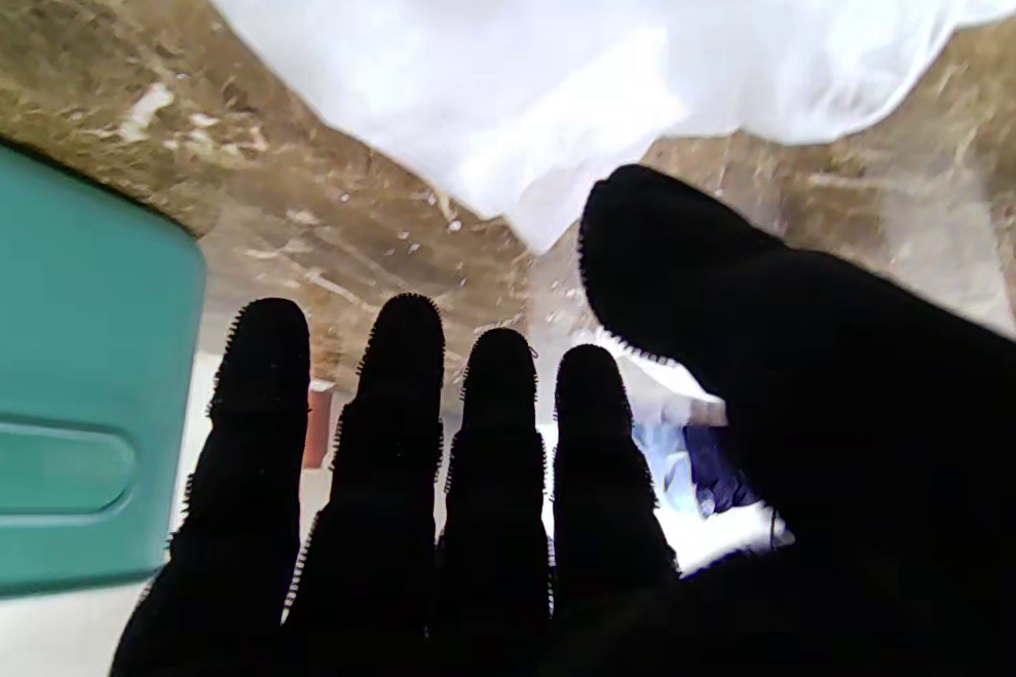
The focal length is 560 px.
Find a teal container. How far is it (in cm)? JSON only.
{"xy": [26, 283], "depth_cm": 18.8}
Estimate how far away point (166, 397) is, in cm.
22.6
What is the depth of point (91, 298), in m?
0.21
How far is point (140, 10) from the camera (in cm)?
13.6
